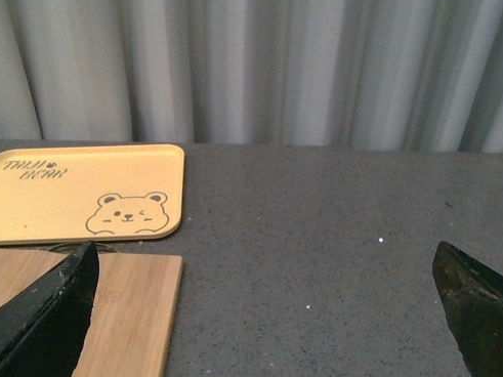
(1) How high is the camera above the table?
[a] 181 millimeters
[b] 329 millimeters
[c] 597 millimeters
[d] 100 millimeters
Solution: b
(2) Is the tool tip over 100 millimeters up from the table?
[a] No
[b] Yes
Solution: b
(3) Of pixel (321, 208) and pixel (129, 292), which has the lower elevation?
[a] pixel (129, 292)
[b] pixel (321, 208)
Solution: b
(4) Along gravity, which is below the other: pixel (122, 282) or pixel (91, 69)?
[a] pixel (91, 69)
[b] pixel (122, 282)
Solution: b
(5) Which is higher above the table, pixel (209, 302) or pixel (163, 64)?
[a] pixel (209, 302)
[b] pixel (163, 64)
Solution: b
